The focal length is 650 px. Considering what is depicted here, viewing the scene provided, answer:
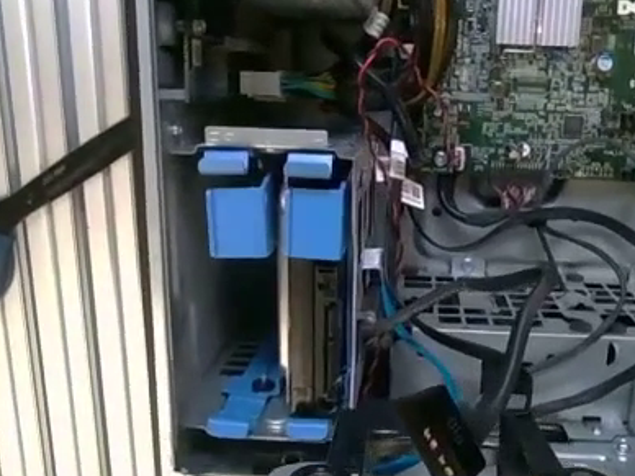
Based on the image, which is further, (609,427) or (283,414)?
(609,427)

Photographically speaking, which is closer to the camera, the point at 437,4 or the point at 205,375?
the point at 437,4

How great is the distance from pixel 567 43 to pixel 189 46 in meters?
0.198

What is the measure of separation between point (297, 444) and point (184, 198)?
4.13 inches

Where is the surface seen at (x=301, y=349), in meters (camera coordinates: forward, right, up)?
(0.256, -0.006, -0.044)

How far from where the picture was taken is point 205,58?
25.2 cm

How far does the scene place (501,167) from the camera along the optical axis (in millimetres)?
349

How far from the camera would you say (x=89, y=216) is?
1.362 feet

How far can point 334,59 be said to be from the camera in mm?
353

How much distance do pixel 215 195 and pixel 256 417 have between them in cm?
9.2

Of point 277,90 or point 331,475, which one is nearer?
point 331,475

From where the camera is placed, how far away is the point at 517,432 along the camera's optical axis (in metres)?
0.131

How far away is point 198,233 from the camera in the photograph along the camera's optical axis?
27.8 centimetres

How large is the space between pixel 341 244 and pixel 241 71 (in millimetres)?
91

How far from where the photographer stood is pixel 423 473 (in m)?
0.249

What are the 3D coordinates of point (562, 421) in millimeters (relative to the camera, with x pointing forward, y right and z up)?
(297, 116, -87)

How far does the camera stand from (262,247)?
243 millimetres

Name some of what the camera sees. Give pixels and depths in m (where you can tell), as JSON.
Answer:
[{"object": "disk", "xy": [308, 326], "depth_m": 0.254}, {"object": "black wire plug", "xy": [437, 434]}]
